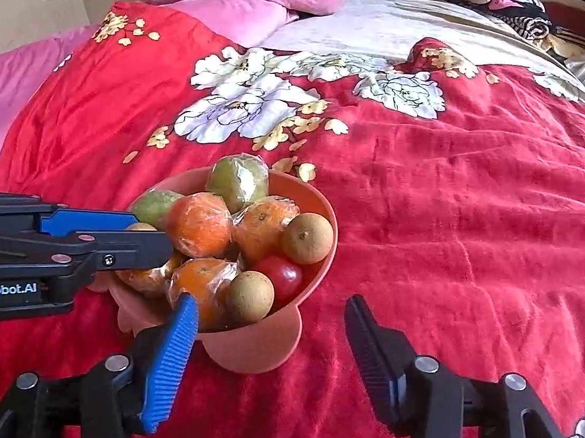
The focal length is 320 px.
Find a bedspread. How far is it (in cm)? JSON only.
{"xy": [506, 231], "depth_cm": 15.9}
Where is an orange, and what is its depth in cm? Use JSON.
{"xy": [200, 224], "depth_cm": 16.8}
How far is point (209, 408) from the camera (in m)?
0.128
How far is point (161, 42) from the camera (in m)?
0.399
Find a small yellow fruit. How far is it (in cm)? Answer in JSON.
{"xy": [249, 297], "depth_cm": 14.3}
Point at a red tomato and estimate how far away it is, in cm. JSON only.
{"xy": [284, 274], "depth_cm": 15.8}
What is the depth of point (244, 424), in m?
0.119
